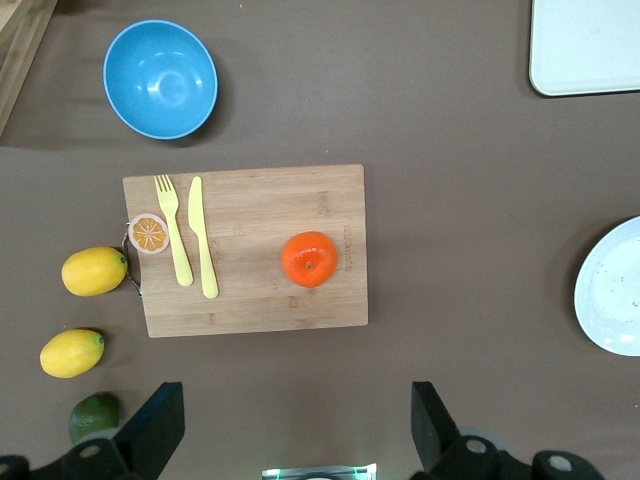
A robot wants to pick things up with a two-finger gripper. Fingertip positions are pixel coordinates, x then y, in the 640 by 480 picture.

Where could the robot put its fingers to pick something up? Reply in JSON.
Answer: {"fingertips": [[276, 258], [342, 258]]}

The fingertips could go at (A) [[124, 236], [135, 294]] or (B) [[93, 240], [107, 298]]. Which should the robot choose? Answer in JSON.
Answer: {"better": "B", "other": "slips"}

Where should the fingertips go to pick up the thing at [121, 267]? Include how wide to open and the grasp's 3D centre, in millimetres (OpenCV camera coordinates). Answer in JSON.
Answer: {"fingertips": [[80, 243], [115, 295]], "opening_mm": 85, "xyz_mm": [-310, 35, 531]}

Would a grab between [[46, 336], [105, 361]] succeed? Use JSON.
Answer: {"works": true}

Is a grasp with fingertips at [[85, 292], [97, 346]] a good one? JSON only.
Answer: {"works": false, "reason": "finger_hits_object"}

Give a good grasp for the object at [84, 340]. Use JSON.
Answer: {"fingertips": [[53, 328], [98, 371]]}

